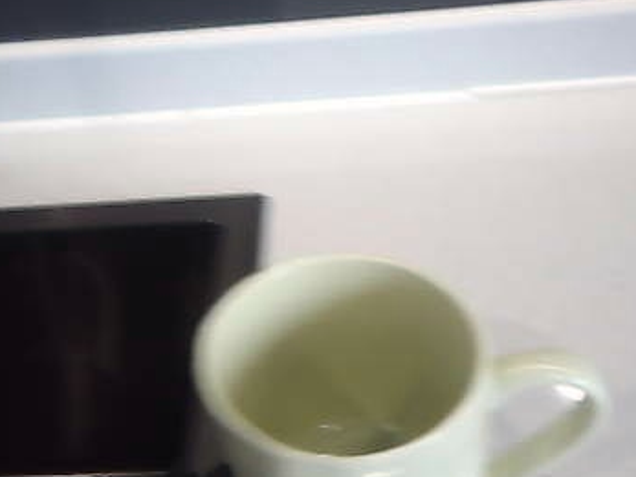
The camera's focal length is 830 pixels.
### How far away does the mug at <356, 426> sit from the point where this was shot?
roughly 32.5cm

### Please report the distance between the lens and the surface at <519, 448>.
roughly 30.0cm

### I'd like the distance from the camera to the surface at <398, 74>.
roughly 55.0cm

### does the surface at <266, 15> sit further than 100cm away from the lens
no

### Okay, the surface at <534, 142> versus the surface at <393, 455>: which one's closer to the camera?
the surface at <393, 455>

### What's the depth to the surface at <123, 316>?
roughly 44.5cm

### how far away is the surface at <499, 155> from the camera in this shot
roughly 50.4cm

